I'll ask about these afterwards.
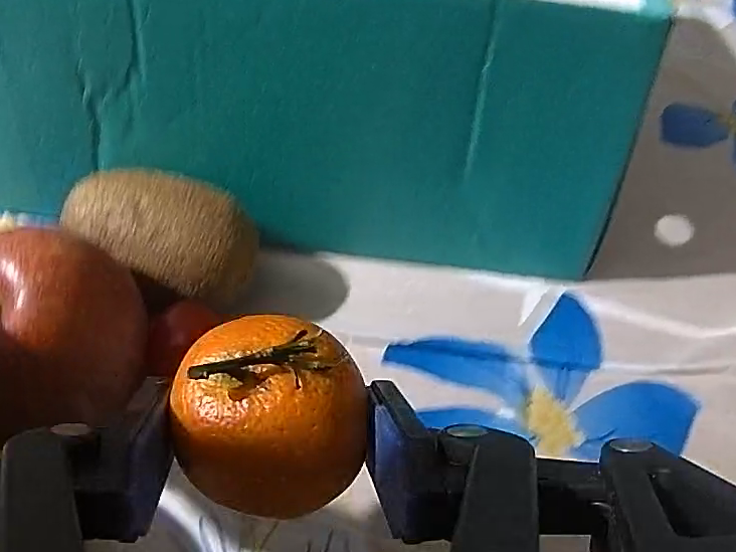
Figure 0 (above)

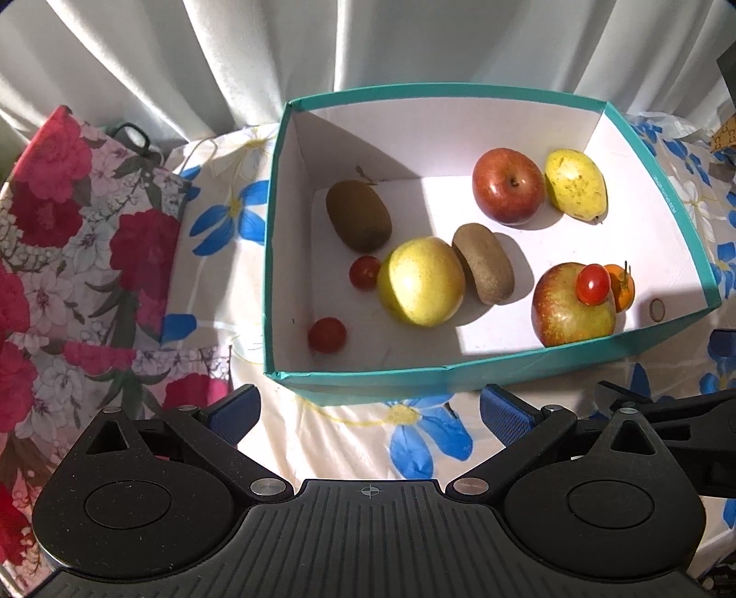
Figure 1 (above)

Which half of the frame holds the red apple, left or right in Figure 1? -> Right.
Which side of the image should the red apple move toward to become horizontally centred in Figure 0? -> Right.
